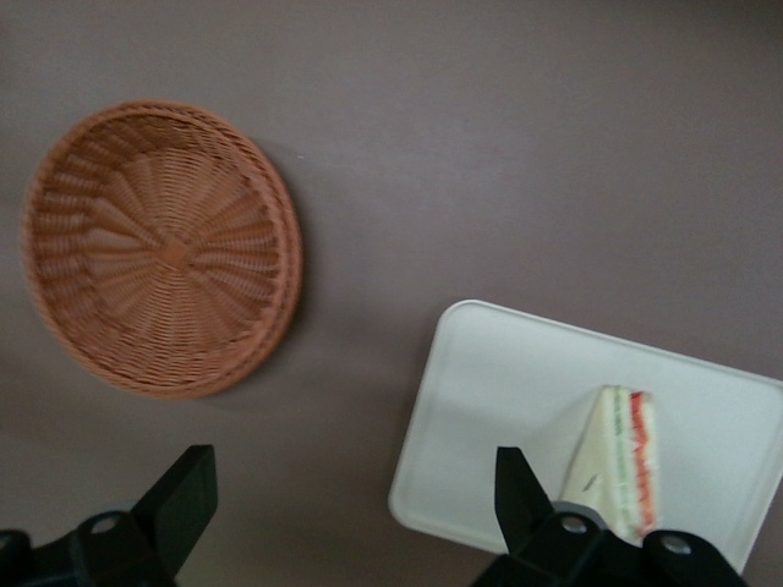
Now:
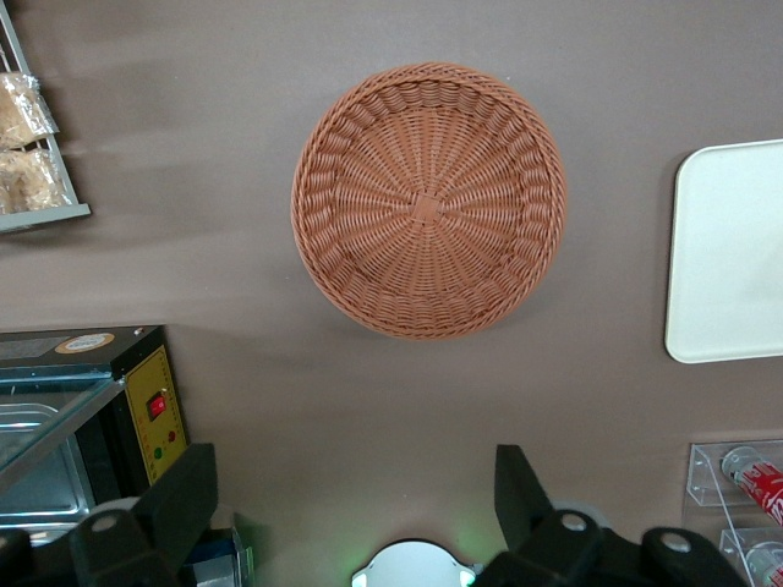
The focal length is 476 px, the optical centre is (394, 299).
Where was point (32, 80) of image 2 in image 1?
out of view
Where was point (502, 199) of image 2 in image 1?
[253, 274]
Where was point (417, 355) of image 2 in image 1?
[133, 404]
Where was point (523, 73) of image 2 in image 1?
[315, 159]
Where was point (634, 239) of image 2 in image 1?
[385, 368]
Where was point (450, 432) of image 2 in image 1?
hidden
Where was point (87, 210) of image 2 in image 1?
out of view
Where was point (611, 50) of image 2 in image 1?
[406, 169]
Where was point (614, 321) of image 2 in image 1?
[344, 449]
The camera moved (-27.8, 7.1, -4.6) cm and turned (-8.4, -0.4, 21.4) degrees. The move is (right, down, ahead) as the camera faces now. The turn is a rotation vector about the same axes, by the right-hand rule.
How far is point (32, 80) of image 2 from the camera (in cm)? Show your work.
Same point in image 1: out of view, so can't triangulate
Estimated depth ≈ 49.9 cm
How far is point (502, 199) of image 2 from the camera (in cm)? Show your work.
Same point in image 1: (253, 274)
Lens distortion: small
Corrected for the turn = (253, 274) rotated by (8.4, 0.4, -21.4) degrees = (243, 258)
Disparity in x = 243 - 502 = -259 px
Pixels from centre = 243 - 394 = -151 px
Depth = (focal length × move right - pixels from centre × move ahead) / disparity = (476 × (-27.8) - (-151) × (-4.6)) / (-259) = (-13232.8 - 694.6) / (-259) = -13927.4 / (-259) = 53.8 cm
